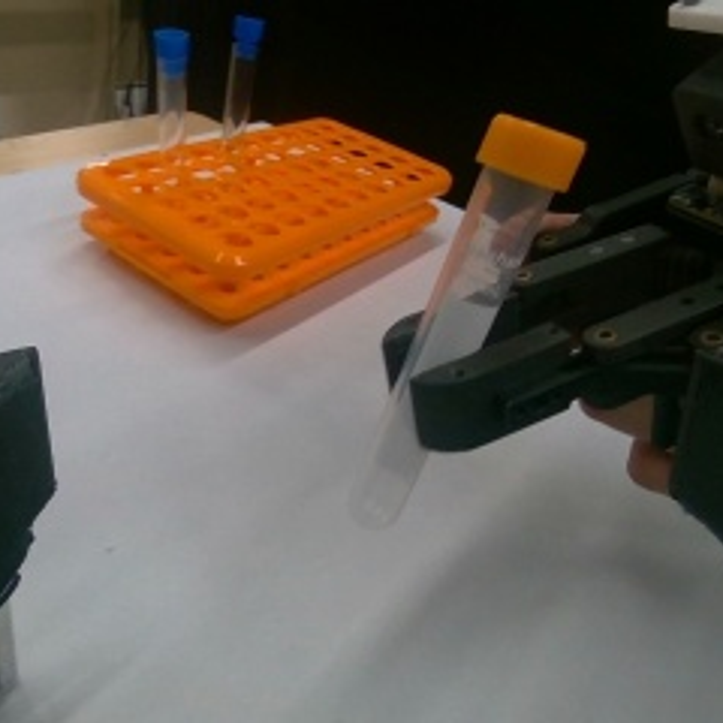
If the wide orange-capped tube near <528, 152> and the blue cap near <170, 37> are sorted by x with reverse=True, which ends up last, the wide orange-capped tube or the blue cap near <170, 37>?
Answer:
the blue cap
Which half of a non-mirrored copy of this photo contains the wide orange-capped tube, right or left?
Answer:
right
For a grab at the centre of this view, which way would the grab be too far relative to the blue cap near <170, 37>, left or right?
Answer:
right
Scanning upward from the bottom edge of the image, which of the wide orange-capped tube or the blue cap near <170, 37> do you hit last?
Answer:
the blue cap
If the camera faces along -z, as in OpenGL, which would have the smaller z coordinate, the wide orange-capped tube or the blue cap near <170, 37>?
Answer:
the blue cap
